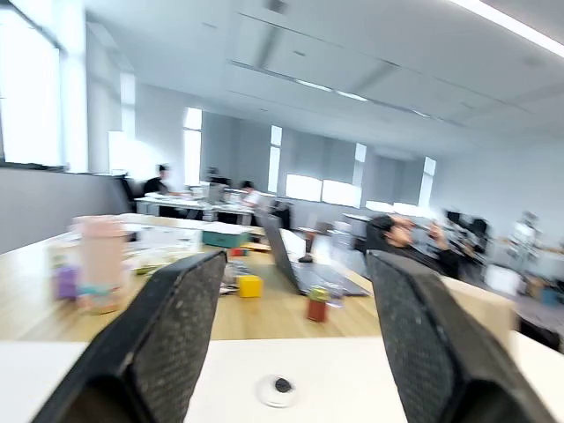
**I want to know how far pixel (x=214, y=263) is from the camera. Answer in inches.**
roughly 3.6 inches

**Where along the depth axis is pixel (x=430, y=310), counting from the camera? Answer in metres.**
roughly 0.061 metres

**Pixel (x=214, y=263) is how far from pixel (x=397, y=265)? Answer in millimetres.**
roughly 58 millimetres

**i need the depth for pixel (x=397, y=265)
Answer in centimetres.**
roughly 7.7 centimetres

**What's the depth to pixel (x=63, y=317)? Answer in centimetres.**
roughly 46.0 centimetres

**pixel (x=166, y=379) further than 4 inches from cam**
no

